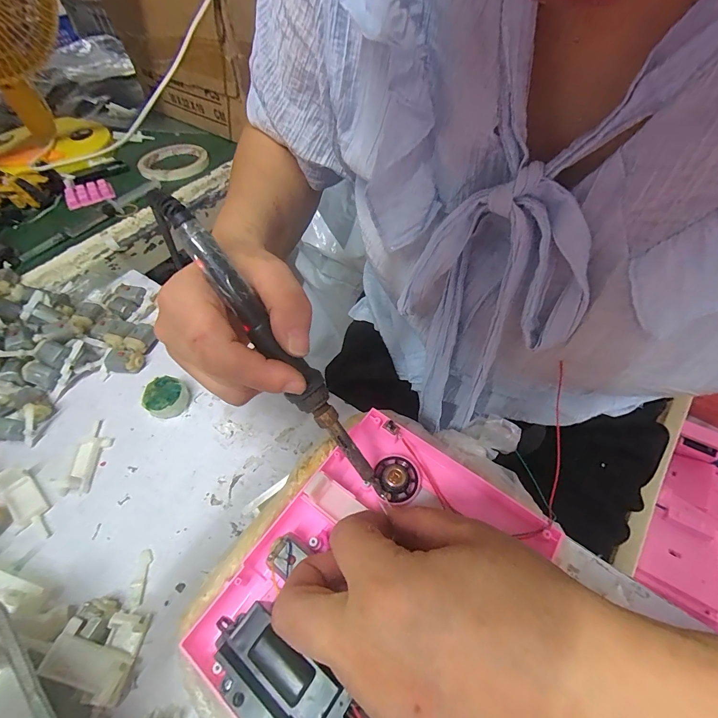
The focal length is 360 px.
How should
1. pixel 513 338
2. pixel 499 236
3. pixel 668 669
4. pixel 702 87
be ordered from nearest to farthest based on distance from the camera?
pixel 668 669 < pixel 702 87 < pixel 499 236 < pixel 513 338

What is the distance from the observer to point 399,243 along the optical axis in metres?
0.22

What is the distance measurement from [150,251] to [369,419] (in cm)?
37.7

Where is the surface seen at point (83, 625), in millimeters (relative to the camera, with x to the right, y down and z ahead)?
(-155, 150, 200)

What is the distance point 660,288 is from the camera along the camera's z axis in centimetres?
16.5

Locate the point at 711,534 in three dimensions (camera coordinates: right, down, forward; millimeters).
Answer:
(554, 276, 561)

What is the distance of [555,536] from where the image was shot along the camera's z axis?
0.640 ft

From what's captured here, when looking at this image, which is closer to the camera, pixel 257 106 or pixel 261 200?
pixel 261 200

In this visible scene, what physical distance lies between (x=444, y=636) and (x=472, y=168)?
0.666 ft

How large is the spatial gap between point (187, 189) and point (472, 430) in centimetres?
47.4

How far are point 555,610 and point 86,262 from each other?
497mm

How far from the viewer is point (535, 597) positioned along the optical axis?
116 mm

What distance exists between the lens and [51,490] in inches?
10.28

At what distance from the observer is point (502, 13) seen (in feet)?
0.48

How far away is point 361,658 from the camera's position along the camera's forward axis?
0.408ft

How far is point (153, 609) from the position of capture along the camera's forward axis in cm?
21.7

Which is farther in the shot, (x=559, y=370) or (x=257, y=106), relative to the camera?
(x=257, y=106)

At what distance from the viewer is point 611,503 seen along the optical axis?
32.6cm

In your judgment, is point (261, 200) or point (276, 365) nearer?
point (276, 365)

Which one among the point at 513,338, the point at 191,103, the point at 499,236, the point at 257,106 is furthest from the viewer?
the point at 191,103

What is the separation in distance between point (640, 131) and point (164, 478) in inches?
13.25

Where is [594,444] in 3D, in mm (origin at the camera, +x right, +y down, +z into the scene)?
(220, 81, 335)
